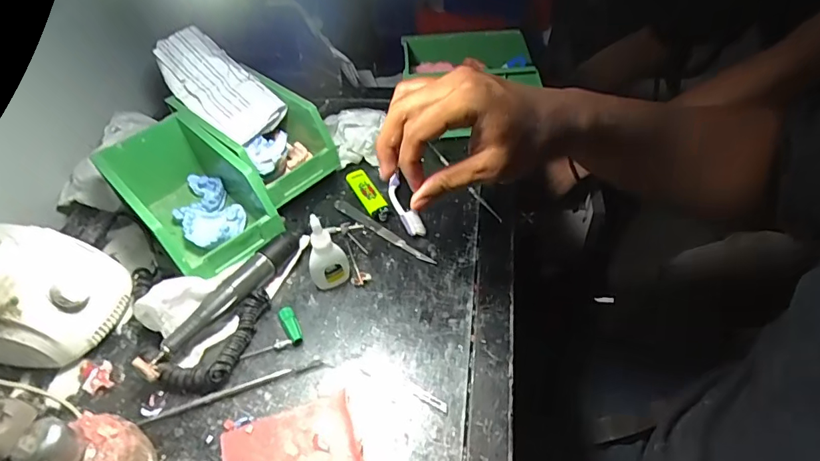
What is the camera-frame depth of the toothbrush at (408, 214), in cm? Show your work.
Edge pixels: (392, 175), (422, 236)
Physical size parallel to the image plane: about 7.1 cm
Size in pixels = sqrt((422 - 392)^2 + (236 - 175)^2) = 68 px
Focal length: about 490 px
Distance from the camera = focal length * physical size / size in pixels = 490 * 7.1 / 68 = 51.2 cm
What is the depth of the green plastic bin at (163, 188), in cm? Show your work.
Edge pixels: (142, 130), (246, 258)
Physical size parallel to the image plane: about 16.7 cm
Size in pixels = sqrt((246 - 142)^2 + (258 - 130)^2) = 165 px
Distance from the camera = focal length * physical size / size in pixels = 490 * 16.7 / 165 = 49.6 cm
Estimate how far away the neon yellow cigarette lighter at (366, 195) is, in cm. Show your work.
Edge pixels: (350, 171), (386, 220)
Physical size parallel to the image plane: about 6.6 cm
Size in pixels = sqrt((386 - 350)^2 + (220 - 171)^2) = 61 px
Distance from the camera = focal length * physical size / size in pixels = 490 * 6.6 / 61 = 53.0 cm
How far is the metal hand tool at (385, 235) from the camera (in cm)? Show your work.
Edge pixels: (335, 201), (434, 264)
Physical size parallel to the image plane: about 12.2 cm
Size in pixels = sqrt((434 - 335)^2 + (264 - 201)^2) = 117 px
Distance from the camera = focal length * physical size / size in pixels = 490 * 12.2 / 117 = 51.1 cm
